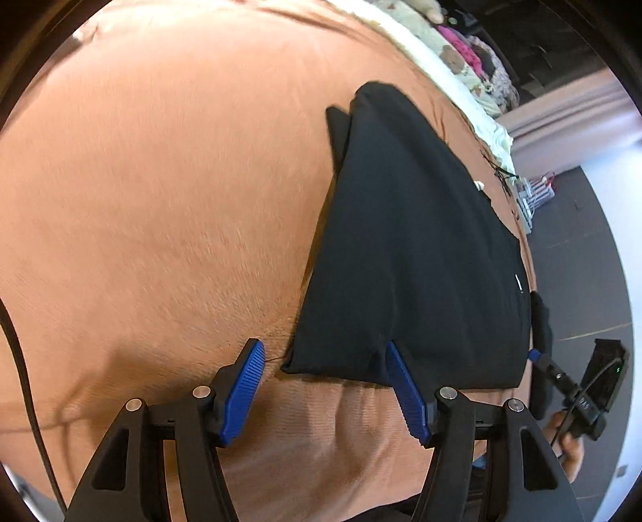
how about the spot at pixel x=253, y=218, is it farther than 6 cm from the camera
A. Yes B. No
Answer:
A.
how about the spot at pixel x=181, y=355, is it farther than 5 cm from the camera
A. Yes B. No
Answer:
A.
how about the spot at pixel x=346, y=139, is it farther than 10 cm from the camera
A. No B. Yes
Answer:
B.
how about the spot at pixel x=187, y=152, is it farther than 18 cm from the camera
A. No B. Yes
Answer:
A.
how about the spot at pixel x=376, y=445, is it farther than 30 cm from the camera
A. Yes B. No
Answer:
B.
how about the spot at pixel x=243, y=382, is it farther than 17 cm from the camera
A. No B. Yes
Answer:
A.
